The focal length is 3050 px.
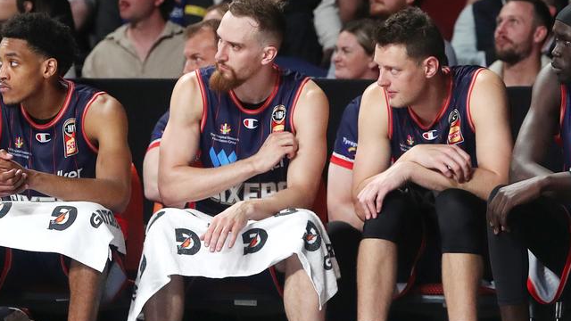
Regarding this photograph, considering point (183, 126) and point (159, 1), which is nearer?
point (183, 126)

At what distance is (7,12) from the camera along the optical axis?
16.2 m

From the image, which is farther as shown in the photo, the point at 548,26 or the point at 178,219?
the point at 548,26

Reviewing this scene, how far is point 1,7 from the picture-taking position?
53.1 ft

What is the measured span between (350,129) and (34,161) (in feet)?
4.28

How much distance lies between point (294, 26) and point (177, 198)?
182 inches

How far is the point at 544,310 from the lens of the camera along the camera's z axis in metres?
11.8

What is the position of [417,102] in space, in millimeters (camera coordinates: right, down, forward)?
(521, -231, 12059)

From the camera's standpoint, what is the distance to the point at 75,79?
13.2 metres

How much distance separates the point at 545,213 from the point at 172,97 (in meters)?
1.92

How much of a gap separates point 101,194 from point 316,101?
0.95 m

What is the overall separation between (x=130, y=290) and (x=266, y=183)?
700 millimetres

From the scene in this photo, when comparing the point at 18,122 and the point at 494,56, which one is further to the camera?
the point at 494,56

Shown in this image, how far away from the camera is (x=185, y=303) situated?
1200 centimetres

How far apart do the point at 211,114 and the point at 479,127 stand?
45.5 inches

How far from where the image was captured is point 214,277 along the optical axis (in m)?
11.6

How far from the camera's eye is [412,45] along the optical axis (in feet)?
38.9

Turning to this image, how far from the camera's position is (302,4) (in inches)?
666

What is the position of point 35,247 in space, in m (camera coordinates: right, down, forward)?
(-0.95, 0.33, 11.54)

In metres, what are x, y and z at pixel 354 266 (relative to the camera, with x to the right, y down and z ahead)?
(0.28, 0.42, 12.13)

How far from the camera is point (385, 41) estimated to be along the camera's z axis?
39.3ft
